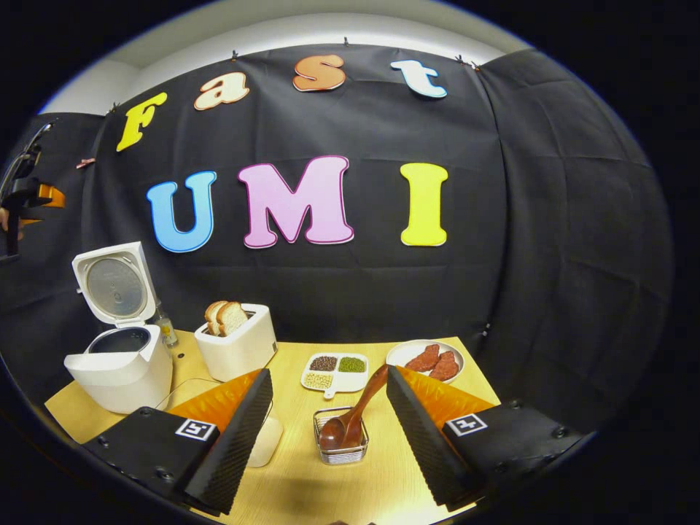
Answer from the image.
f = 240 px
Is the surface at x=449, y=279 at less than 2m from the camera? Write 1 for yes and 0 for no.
1

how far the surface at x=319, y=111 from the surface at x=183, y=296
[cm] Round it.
92

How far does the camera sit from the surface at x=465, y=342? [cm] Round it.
85

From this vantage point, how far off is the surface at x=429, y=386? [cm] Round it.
11

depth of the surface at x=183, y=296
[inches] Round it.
28

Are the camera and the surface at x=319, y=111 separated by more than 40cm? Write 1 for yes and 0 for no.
1

